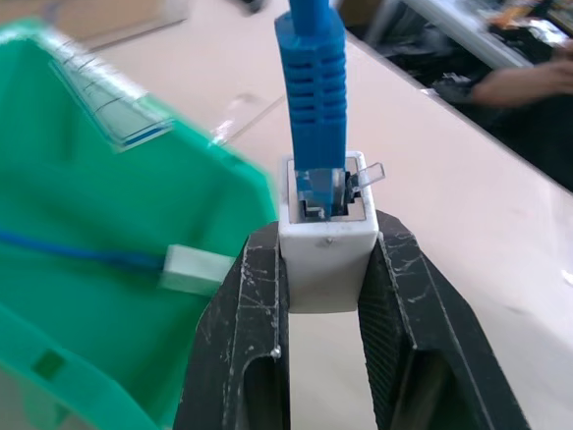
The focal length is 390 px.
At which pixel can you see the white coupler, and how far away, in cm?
(325, 241), 7.4 cm

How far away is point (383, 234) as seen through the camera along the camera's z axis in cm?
7.9

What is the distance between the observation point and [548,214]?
1.586 ft

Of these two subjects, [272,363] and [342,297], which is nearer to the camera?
[272,363]

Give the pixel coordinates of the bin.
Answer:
[85,168]

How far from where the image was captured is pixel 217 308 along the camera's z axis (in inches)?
2.55

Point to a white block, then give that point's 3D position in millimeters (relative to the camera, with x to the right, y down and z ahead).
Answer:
(188,270), at (-52, 29, 203)

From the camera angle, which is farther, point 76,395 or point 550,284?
point 550,284

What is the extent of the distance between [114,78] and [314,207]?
158 millimetres

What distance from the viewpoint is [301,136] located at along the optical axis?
6.9 centimetres

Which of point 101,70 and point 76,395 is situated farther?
point 101,70

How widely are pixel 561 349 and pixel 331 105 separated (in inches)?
14.60

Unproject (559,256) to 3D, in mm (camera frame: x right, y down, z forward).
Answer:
(301, 46, 426)

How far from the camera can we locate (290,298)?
86 mm

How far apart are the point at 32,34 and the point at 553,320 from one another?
440 millimetres

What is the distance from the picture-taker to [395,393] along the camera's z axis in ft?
0.21

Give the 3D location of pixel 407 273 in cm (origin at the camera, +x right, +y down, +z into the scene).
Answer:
(2.1, 1.0, 6.9)

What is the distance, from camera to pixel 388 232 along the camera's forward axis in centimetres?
8.0

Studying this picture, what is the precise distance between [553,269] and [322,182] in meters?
0.44

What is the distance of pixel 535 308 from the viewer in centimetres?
34.9
